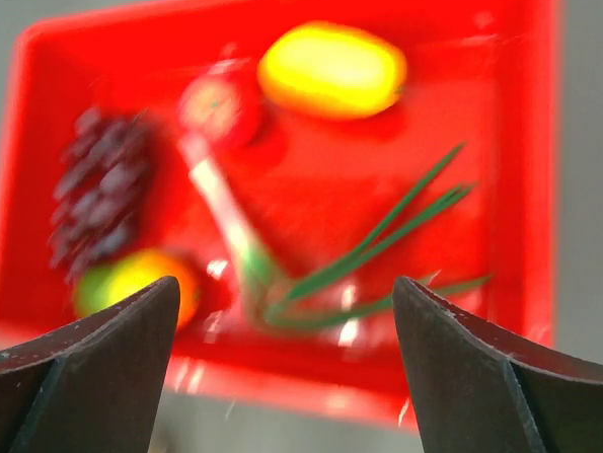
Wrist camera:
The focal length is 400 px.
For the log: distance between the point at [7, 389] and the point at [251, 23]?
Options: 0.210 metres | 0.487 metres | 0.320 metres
0.320 metres
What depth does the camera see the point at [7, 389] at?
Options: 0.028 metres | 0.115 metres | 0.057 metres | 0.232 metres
0.057 metres
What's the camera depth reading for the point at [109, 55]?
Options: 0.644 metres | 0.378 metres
0.378 metres
